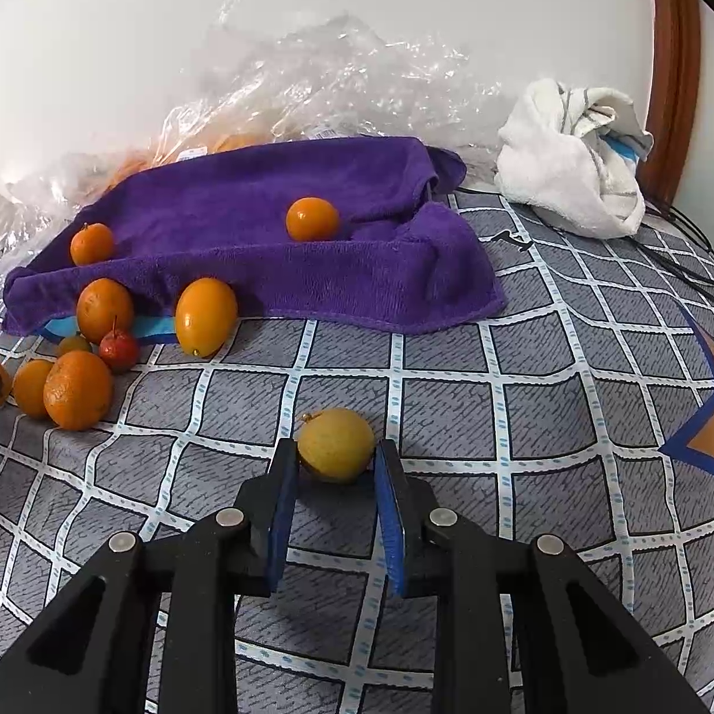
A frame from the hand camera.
1. If I poke the oval orange fruit located at (205,311) on its right side, will it slide toward the centre of the photo?
No.
2. With +z pointing forward from the camera, does the oval orange fruit located at (205,311) have the lesser z coordinate compared with the yellowish fruit located at (337,439)?
No.
3. Passing an item from the spot of the yellowish fruit located at (337,439) to the spot of the oval orange fruit located at (205,311), which image direction does it move: right or left?
Left.
4. Consider two claims. First: the oval orange fruit located at (205,311) is farther from the lens than the yellowish fruit located at (337,439). Second: the yellowish fruit located at (337,439) is farther from the lens than the oval orange fruit located at (205,311). Which one is wrong, the first claim or the second claim?
The second claim.
